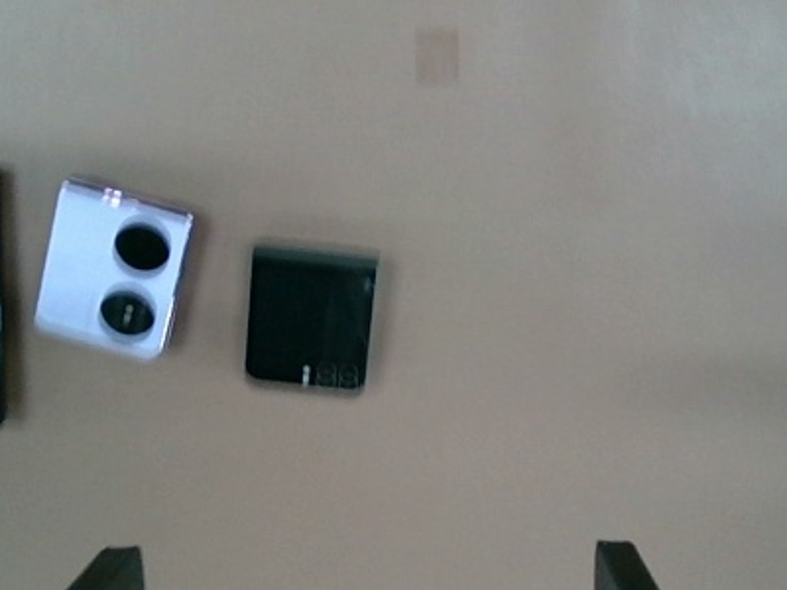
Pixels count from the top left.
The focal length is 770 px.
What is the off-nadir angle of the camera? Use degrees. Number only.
14
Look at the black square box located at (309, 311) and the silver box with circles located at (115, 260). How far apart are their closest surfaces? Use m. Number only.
0.04
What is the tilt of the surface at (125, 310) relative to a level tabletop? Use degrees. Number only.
2
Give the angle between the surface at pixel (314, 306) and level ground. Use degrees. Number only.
1
